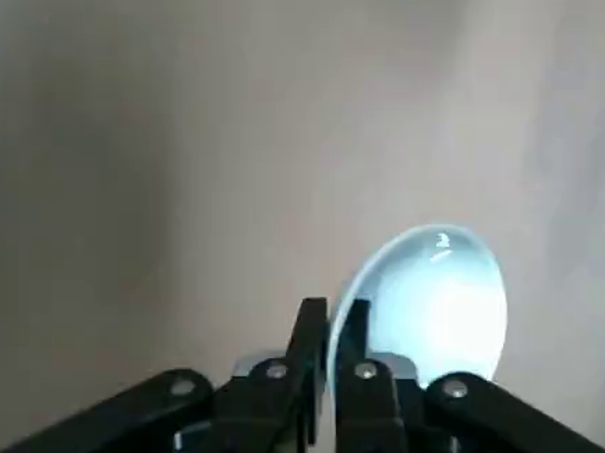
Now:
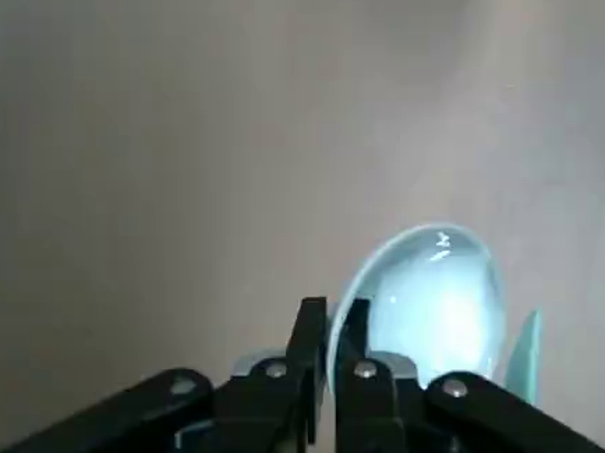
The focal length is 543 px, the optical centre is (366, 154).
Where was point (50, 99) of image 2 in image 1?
[68, 83]
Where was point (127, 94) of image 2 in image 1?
[140, 79]
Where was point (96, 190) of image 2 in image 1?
[109, 169]
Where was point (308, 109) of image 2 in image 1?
[310, 97]
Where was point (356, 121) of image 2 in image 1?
[354, 110]
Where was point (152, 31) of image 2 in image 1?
[165, 20]
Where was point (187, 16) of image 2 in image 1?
[198, 6]
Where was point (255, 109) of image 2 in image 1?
[260, 96]
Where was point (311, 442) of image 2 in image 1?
on the gripper
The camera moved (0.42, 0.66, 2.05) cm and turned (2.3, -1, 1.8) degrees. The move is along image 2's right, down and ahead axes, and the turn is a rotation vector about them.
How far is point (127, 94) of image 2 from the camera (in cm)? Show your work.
Match in image 1: (140, 79)
Lens distortion: small
Corrected for the turn = (140, 79) rotated by (-2.3, 1, -1.8) degrees = (150, 108)
Parallax in x = 150 - 127 = 23 px
Pixels from centre = 150 - 366 = -216 px
Depth = (focal length * move right - pixels from centre * move ahead) / parallax = (543 * 0.42 - (-216) * 2.05) / 23 = (228.06 - (-442.8)) / 23 = 670.86 / 23 = 29.2 cm
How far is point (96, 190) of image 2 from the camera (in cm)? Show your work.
Match in image 1: (109, 169)
Lens distortion: small
Corrected for the turn = (109, 169) rotated by (-2.3, 1, -1.8) degrees = (121, 199)
Parallax in x = 121 - 96 = 25 px
Pixels from centre = 121 - 366 = -245 px
Depth = (focal length * move right - pixels from centre * move ahead) / parallax = (543 * 0.42 - (-245) * 2.05) / 25 = (228.06 - (-502.25)) / 25 = 730.31 / 25 = 29.2 cm
